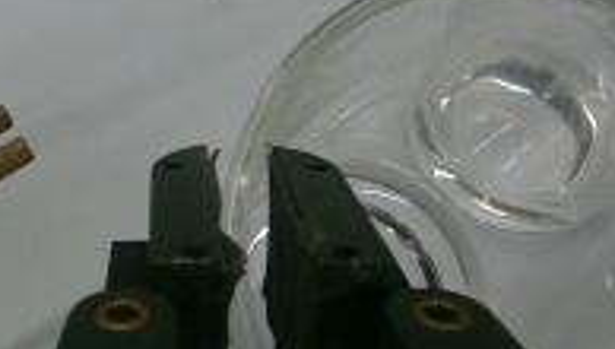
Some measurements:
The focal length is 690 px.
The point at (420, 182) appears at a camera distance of 189 millimetres.
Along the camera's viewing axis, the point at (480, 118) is 190 millimetres out.
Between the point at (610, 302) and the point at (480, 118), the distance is 58 millimetres.
